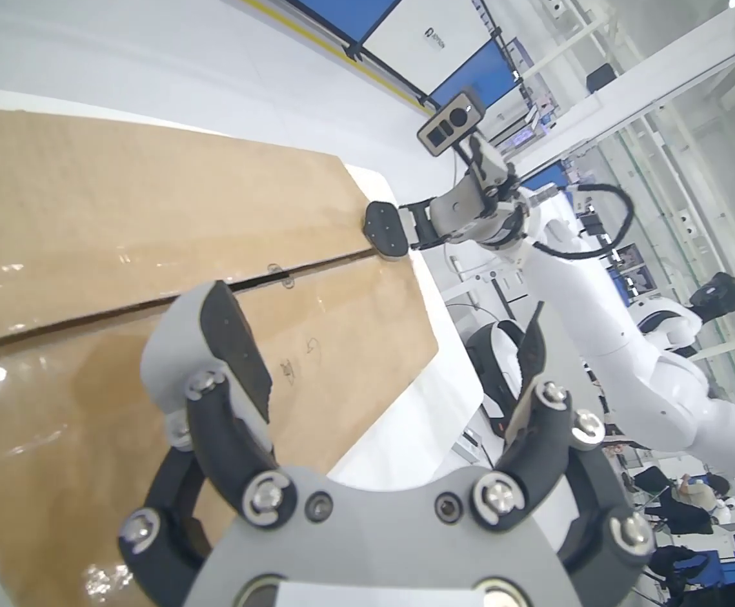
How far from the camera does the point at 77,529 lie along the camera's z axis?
105 millimetres

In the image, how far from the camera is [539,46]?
4068 mm

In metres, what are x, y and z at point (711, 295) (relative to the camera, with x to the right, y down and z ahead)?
(1.686, -0.032, 1.313)

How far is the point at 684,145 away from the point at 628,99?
1.52 m

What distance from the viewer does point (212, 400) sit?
77 mm

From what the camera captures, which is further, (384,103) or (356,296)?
(384,103)

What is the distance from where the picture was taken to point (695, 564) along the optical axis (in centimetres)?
244.3

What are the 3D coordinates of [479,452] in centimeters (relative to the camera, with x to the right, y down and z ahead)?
(59.0, 78.9, 161.8)

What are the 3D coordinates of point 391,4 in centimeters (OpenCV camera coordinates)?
(17.7, -240.3, 226.5)

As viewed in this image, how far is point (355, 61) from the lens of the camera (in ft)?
8.52

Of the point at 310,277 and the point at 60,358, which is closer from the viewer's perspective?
the point at 60,358

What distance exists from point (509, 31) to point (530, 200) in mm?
5550

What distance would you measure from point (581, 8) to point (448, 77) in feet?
9.17

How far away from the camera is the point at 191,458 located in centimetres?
8.2

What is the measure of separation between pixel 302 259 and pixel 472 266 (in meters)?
2.80

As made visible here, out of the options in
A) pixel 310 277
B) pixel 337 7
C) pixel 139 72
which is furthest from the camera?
pixel 337 7

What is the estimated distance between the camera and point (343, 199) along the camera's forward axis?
0.964 ft

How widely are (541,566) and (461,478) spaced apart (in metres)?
0.02

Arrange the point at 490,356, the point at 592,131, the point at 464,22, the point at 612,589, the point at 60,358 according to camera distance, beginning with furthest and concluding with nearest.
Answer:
1. the point at 592,131
2. the point at 464,22
3. the point at 490,356
4. the point at 60,358
5. the point at 612,589

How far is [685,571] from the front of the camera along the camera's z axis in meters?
2.48

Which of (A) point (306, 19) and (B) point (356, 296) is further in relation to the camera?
(A) point (306, 19)

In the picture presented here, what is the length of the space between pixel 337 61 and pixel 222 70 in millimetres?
1286

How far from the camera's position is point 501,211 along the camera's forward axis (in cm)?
27.3
